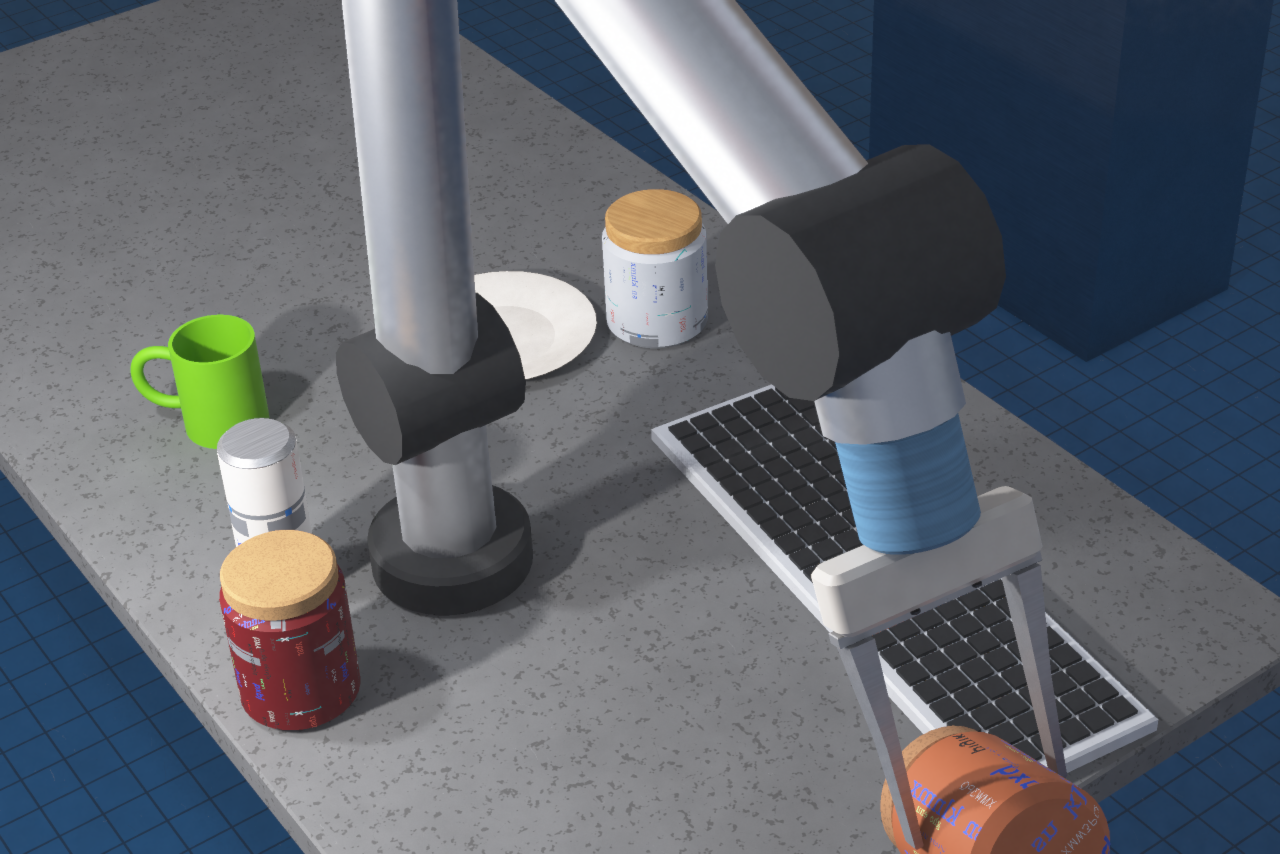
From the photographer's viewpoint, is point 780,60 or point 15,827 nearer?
point 780,60

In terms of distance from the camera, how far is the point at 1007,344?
3137 mm

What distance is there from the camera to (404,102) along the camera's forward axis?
1268 millimetres

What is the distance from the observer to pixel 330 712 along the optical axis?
1421 millimetres

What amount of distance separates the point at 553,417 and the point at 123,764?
1.095m

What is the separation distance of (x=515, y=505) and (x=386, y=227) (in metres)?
0.286

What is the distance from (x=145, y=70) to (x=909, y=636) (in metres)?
1.087

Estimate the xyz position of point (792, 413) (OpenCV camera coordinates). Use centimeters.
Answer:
(11.6, -1.0, 164.8)

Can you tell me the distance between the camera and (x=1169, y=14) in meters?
2.807

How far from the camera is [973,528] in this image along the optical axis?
100.5 centimetres

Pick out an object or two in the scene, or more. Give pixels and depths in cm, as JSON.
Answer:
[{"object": "jar", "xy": [991, 800], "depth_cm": 101.3}]

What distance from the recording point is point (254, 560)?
1389 millimetres

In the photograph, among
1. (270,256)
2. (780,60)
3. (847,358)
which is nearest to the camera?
(847,358)

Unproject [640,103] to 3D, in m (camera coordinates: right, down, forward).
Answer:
(0.000, -0.151, 1.009)

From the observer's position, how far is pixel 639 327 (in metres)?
1.732

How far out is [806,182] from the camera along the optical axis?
0.951 metres

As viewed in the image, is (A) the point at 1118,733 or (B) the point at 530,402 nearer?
(A) the point at 1118,733

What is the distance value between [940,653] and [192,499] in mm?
572
